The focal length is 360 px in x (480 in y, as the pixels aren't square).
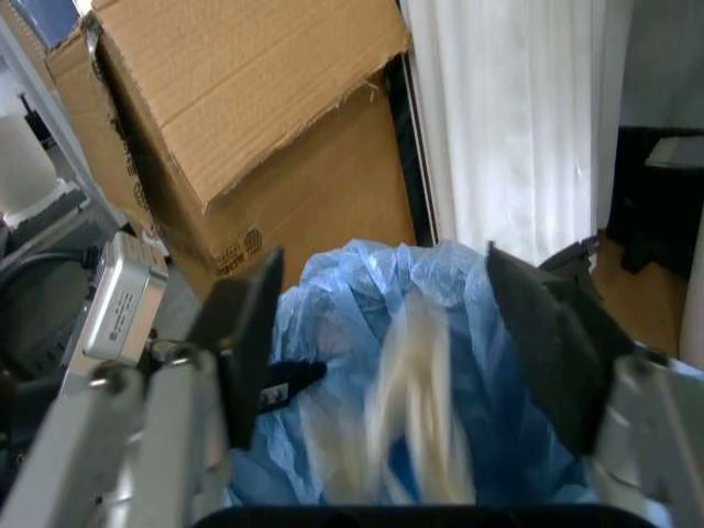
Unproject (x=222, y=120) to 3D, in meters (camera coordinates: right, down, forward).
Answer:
(-0.134, -0.116, 0.376)

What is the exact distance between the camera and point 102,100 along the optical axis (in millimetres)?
353

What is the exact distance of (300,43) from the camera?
1.355 feet

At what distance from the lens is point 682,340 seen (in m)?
0.470

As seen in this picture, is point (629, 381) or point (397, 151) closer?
point (629, 381)

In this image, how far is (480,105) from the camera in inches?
16.68

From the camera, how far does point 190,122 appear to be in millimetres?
362

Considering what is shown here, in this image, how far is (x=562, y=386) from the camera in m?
0.091

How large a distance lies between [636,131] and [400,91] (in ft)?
1.658

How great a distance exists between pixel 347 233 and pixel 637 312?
1.567 ft

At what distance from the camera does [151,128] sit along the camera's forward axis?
0.374 meters

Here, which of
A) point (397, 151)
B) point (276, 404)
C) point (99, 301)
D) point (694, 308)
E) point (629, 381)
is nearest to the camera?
point (629, 381)

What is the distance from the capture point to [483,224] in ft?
1.601

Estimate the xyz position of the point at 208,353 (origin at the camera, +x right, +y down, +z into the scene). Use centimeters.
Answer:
(-3.3, 1.6, 8.3)

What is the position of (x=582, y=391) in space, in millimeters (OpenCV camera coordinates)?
(57, 23, 84)

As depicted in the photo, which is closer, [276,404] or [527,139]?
[276,404]

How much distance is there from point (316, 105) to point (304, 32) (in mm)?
64

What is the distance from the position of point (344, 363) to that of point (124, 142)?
0.970 ft

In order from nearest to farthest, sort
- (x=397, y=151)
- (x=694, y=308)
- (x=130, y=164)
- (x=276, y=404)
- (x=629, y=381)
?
(x=629, y=381)
(x=276, y=404)
(x=130, y=164)
(x=694, y=308)
(x=397, y=151)

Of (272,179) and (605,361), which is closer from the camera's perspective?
(605,361)

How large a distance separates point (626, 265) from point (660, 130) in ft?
0.766

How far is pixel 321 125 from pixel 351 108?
5.6cm

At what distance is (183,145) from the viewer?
35.9 cm
